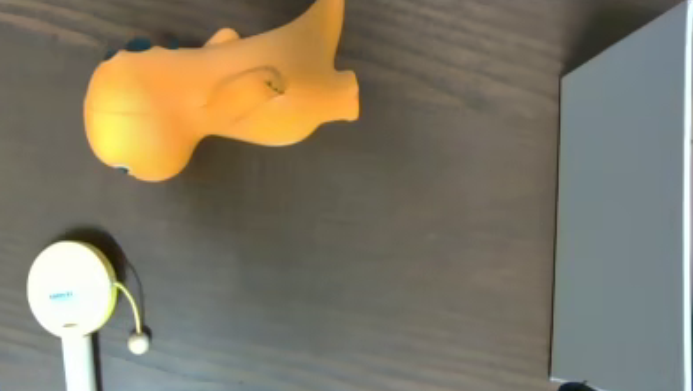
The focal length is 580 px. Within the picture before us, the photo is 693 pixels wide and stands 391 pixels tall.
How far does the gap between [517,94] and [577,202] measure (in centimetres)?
7.7

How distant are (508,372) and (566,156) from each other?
13.3 cm

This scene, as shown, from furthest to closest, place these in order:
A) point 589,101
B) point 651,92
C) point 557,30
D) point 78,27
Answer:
point 557,30
point 589,101
point 78,27
point 651,92

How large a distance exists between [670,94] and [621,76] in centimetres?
4.4

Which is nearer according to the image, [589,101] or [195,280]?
[195,280]

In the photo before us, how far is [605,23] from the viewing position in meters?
0.398

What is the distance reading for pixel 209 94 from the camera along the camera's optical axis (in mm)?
269

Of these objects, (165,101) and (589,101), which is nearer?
(165,101)

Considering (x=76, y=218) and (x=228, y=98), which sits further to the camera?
(x=76, y=218)

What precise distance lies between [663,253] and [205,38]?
0.262 metres

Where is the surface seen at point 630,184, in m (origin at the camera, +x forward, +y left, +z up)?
(0.303, -0.138, 0.005)

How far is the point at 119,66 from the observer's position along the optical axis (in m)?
0.263

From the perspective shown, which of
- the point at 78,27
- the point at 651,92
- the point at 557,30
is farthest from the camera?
the point at 557,30

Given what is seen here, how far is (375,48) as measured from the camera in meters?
0.360

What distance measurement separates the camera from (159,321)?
305 millimetres

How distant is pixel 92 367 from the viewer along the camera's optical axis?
28.6cm

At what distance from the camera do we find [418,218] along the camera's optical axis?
34.8 centimetres

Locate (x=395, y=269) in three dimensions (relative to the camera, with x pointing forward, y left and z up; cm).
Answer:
(33.9, -2.7, -4.3)

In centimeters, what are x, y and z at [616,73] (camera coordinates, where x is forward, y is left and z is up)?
(32.8, -14.2, 6.5)

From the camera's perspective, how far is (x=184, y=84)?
0.267 m

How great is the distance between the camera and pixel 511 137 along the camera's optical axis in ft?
1.214

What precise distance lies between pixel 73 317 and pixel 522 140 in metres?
0.281

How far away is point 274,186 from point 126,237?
0.089 metres
